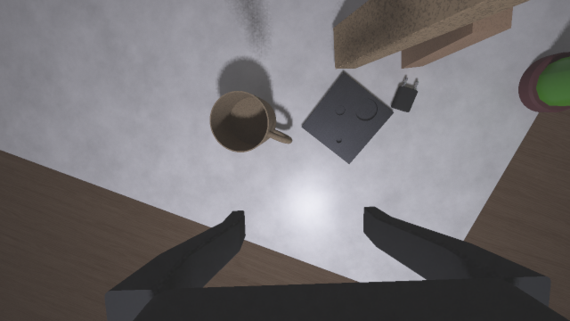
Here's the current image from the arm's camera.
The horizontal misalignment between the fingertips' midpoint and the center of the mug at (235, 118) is 12.2 cm.
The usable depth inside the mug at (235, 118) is 8.2 cm.
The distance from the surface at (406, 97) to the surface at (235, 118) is 30.1 cm.
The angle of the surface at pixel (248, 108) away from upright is 90 deg.
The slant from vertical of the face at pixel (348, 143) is 90 deg.
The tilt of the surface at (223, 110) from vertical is 1 deg.
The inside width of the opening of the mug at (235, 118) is 8.7 cm.
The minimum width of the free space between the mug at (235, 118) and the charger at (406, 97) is 18.2 cm.
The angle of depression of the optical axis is 78 deg.
